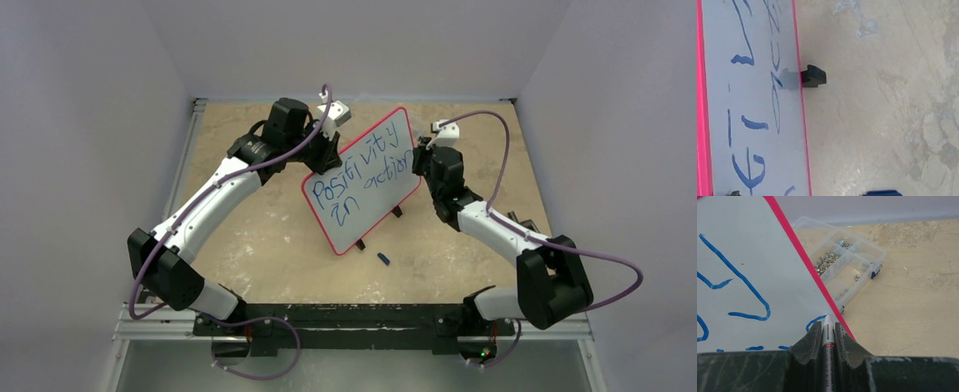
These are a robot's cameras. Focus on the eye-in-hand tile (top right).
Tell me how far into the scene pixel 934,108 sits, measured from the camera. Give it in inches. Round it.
19 in

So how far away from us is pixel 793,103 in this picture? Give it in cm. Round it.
34 cm

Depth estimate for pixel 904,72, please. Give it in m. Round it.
0.47 m

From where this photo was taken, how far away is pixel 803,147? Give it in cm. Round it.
38 cm

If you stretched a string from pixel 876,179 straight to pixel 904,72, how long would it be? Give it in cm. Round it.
12 cm

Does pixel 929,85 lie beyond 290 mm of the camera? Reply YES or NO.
YES

